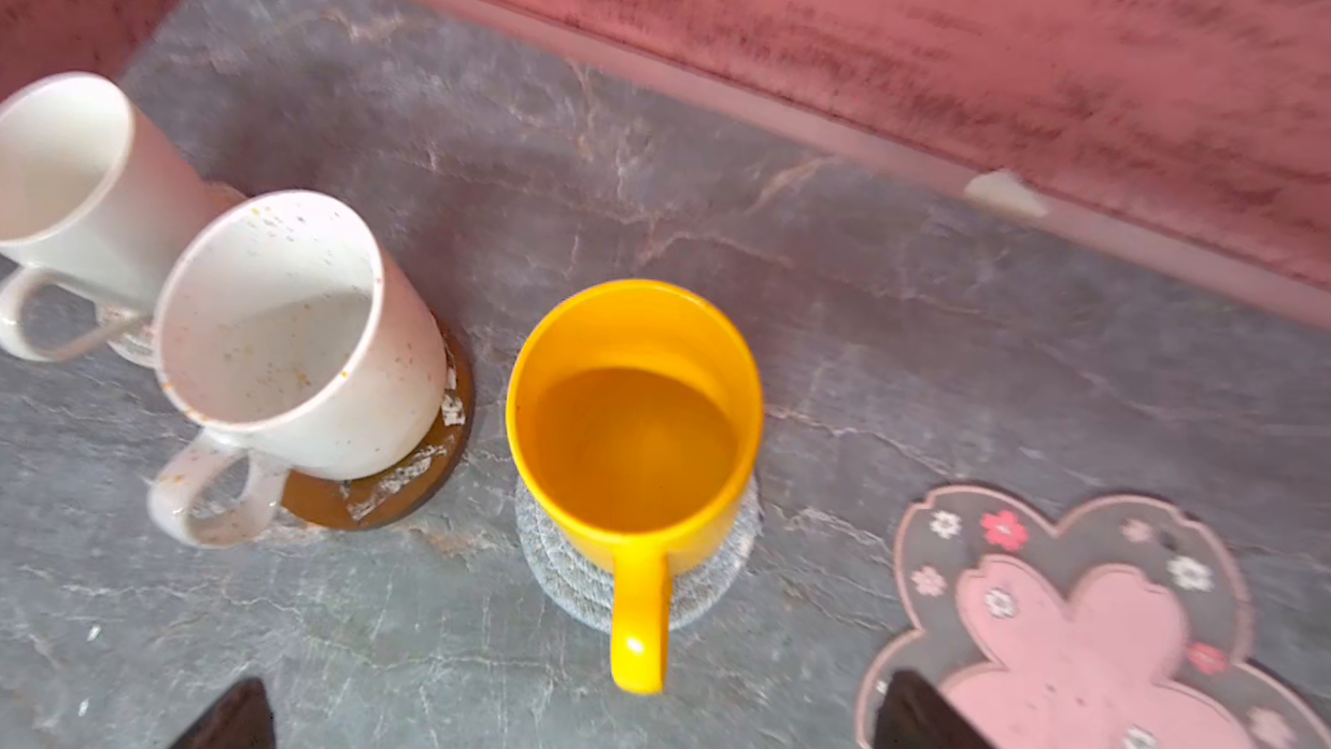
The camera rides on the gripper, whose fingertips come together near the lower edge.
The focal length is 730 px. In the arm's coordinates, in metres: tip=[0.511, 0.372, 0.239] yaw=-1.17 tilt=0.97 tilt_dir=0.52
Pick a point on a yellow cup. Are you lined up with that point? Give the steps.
Yellow cup: pixel (665, 343)
Spot straight below the gripper: (657, 735)
Gap right in the image ≈ 0.014 m
Gap up in the image ≈ 0.122 m
Image right, in the arm's axes = (cos(yaw), sin(yaw)) = (cos(-1.17), sin(-1.17)) = (0.390, -0.921)
Image up, in the arm's axes = (-sin(yaw), cos(yaw)) = (0.921, 0.390)
Move = gap right · image right + gap up · image up = 0.014 · (0.390, -0.921) + 0.122 · (0.921, 0.390) = (0.118, 0.035) m
Target = tip + move = (0.511, 0.372) + (0.118, 0.035) = (0.629, 0.407) m
Distance to move = √(0.118² + 0.035²) = 0.123 m
Lined up (within 0.02 m)? 0.123 ≥ 0.02, so no
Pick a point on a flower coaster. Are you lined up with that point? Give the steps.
Flower coaster: pixel (1109, 684)
Spot straight below the gripper: (657, 735)
Gap right in the image ≈ 0.164 m
Gap up in the image ≈ 0.016 m
Image right, in the arm's axes = (cos(yaw), sin(yaw)) = (cos(-1.17), sin(-1.17)) = (0.390, -0.921)
Image up, in the arm's axes = (-sin(yaw), cos(yaw)) = (0.921, 0.390)
Move = gap right · image right + gap up · image up = 0.164 · (0.390, -0.921) + 0.016 · (0.921, 0.390) = (0.079, -0.145) m
Target = tip + move = (0.511, 0.372) + (0.079, -0.145) = (0.590, 0.227) m
Distance to move = √(0.079² + (-0.145)²) = 0.165 m
Lined up (within 0.02 m)? 0.165 ≥ 0.02, so no
